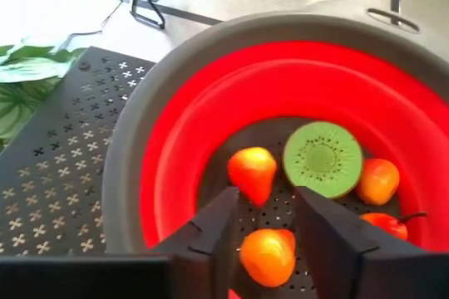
Input: If you cut out the orange-red fruit at column 377, row 187 and the red fruit at column 251, row 166 and pasted them in a row reversing their left-to-right order, which would be leftmost, the orange-red fruit at column 377, row 187 or the red fruit at column 251, row 166?
Output: the orange-red fruit
Input: Sweeping the gripper from the image's right edge toward its left edge, which object does it meet first, the orange-red fruit at column 377, row 187 or the red fruit at column 251, row 166?
Output: the orange-red fruit
